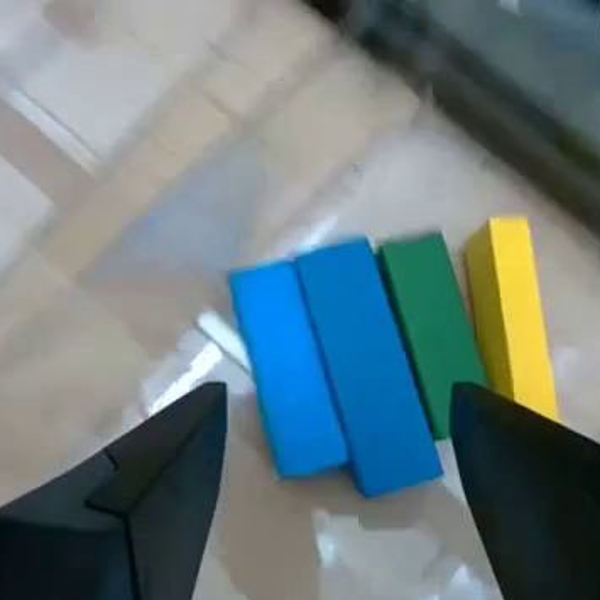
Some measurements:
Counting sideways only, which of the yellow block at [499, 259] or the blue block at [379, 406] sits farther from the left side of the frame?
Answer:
The yellow block
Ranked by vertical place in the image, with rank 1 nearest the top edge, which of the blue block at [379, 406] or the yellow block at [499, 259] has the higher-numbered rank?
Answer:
The blue block
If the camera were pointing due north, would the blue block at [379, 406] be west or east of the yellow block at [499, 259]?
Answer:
West
